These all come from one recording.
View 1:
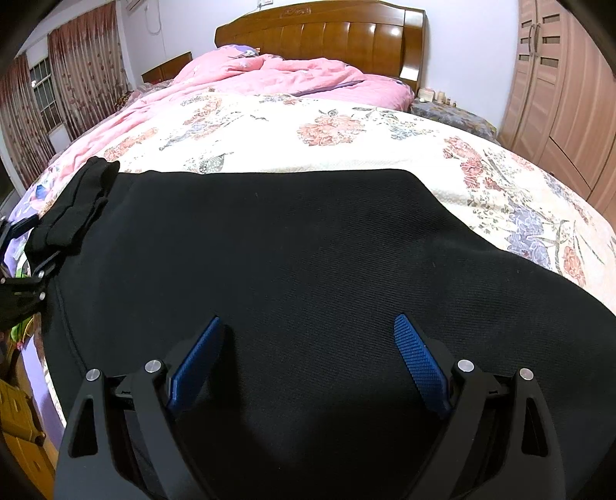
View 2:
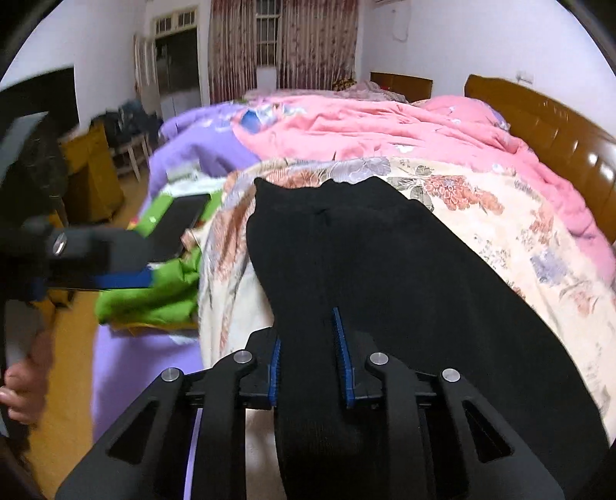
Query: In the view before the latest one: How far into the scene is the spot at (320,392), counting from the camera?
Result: 9.6 centimeters.
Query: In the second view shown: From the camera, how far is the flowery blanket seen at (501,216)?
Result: 27.2 centimeters.
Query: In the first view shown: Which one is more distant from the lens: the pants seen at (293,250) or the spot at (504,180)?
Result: The spot at (504,180).
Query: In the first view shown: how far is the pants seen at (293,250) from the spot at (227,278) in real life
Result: 4.2 centimeters.
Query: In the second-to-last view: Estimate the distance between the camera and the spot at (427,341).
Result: 8.3 centimeters.
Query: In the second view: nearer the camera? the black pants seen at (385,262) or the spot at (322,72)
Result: The black pants seen at (385,262).
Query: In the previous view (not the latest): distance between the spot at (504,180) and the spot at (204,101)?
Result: 65.3 centimeters.
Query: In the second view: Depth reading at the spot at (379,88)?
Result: 269.2 centimeters.
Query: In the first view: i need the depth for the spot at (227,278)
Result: 13.5 centimeters.
